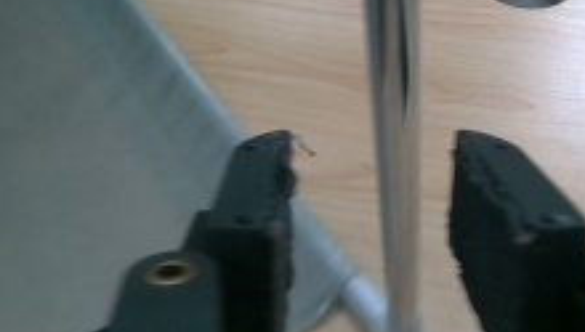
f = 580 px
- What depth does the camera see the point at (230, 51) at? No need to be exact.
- Approximately 0.32 m
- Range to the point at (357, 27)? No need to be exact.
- Approximately 0.32 m
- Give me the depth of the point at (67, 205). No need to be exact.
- Approximately 0.26 m
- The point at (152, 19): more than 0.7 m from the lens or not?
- No
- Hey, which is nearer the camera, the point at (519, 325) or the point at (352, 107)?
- The point at (519, 325)
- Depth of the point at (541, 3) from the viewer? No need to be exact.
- Approximately 0.31 m
